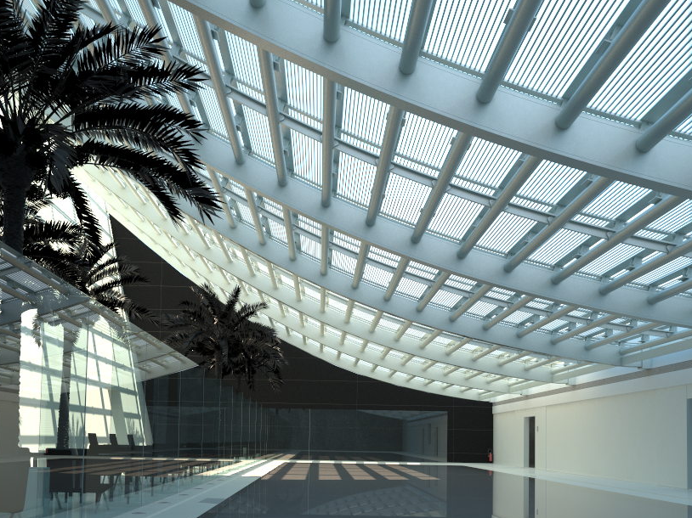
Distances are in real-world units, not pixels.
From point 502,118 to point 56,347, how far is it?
5600 millimetres

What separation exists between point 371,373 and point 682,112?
31411mm

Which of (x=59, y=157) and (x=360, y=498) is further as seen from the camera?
(x=360, y=498)

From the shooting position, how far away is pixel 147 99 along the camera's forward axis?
1472 centimetres

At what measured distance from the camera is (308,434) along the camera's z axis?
36.9 meters

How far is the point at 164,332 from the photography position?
129 ft

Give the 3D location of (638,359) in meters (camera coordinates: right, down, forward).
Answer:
(7.68, 2.65, 19.68)

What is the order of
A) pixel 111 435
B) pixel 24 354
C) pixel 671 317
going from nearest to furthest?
pixel 24 354
pixel 111 435
pixel 671 317

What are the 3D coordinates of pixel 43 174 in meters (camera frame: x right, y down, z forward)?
(-4.05, -1.12, 10.16)

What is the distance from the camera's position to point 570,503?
13.3m

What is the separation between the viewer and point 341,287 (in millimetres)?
20968

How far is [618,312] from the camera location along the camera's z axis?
48.7ft

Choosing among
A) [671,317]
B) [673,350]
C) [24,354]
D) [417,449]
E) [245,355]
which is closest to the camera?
[24,354]

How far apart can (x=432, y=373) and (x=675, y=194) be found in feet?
79.3

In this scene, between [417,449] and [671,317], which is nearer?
[671,317]

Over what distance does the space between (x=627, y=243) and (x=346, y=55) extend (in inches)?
224

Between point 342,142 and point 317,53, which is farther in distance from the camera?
point 342,142

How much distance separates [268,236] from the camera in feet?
69.9

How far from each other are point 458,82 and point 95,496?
21.2 ft

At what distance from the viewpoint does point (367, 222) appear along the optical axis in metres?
14.9

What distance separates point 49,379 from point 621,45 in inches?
245

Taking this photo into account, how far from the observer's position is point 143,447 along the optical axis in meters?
10.8

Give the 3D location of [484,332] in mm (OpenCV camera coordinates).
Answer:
(3872, 2049, 20810)
